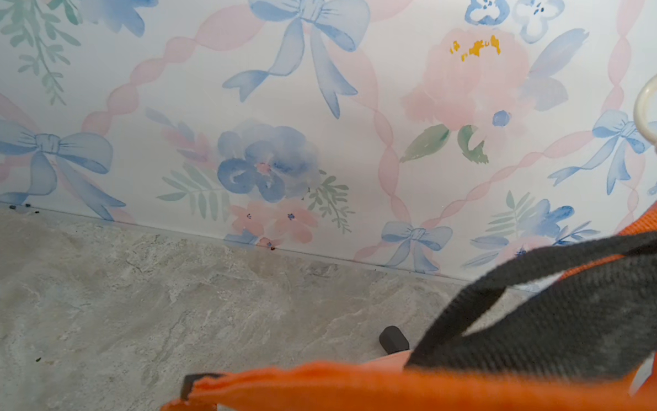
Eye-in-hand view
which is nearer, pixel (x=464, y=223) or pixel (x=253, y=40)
pixel (x=253, y=40)
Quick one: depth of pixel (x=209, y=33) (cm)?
47.0 cm
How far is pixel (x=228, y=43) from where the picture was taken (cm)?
47.8 cm
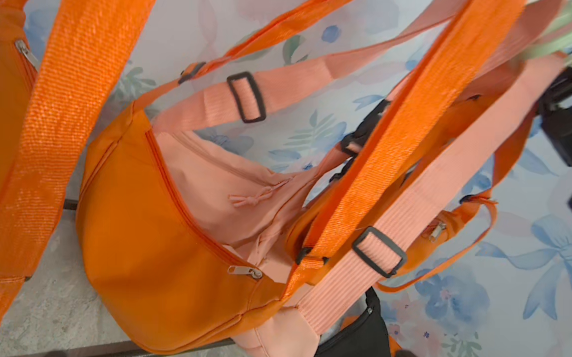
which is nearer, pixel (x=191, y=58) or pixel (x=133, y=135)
pixel (x=133, y=135)
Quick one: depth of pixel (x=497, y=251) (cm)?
79.0 cm
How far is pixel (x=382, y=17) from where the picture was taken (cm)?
52.2 cm
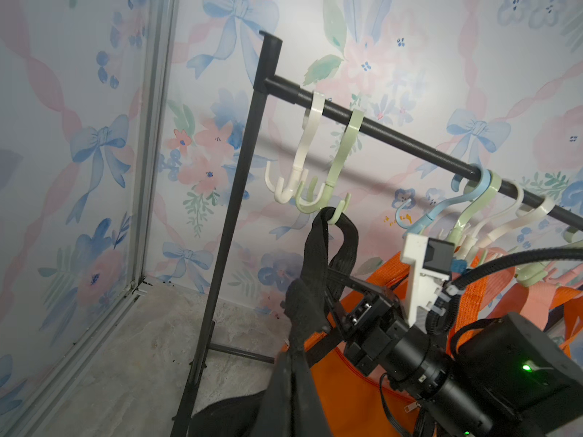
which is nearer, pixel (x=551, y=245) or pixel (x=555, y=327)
pixel (x=555, y=327)
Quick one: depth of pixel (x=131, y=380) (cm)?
48.1 cm
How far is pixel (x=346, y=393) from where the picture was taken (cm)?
49.2 cm
